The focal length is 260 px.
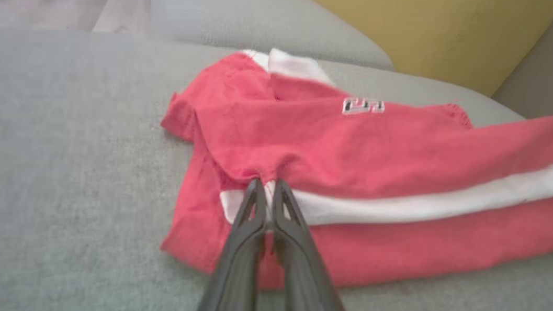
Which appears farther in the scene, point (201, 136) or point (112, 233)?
point (201, 136)

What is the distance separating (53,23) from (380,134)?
5.017 feet

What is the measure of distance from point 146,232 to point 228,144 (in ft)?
0.170

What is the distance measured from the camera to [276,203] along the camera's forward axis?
88mm

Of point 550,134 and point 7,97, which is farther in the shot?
point 550,134

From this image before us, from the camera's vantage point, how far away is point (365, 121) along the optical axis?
0.442ft

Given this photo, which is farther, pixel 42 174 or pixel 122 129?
pixel 122 129

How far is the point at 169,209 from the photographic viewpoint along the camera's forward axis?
0.363ft

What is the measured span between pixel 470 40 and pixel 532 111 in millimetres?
297

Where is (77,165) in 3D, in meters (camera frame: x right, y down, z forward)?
(-0.093, 0.004, 0.115)

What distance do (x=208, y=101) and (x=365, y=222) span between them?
0.335 ft

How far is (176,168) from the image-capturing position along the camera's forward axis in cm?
12.9

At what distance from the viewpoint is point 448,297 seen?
118mm

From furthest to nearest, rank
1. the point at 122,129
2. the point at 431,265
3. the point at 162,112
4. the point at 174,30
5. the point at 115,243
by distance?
1. the point at 174,30
2. the point at 162,112
3. the point at 122,129
4. the point at 431,265
5. the point at 115,243

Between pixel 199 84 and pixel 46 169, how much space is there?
3.70 inches

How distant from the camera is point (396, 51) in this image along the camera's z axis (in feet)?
2.320

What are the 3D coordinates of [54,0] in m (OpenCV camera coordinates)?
(-1.181, -0.832, 1.300)

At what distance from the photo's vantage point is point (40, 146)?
11.7 centimetres

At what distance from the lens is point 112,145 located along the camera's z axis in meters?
0.129

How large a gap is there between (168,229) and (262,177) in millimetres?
45

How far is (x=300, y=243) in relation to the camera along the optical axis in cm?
7.3

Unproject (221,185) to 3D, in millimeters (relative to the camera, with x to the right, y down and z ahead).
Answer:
(-24, 13, 111)

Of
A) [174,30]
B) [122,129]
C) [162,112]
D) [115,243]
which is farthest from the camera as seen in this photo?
[174,30]
